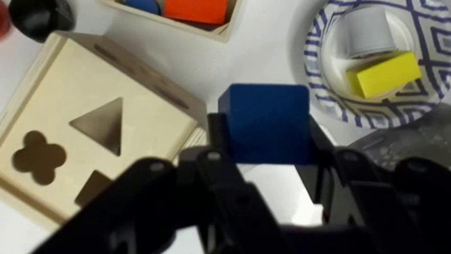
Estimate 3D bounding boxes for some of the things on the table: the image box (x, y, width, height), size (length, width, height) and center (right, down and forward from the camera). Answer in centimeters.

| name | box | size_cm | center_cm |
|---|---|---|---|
| paper cup | [344, 6, 52, 53] | [4.6, 4.0, 4.7] | [13.7, -9.6, 40.5] |

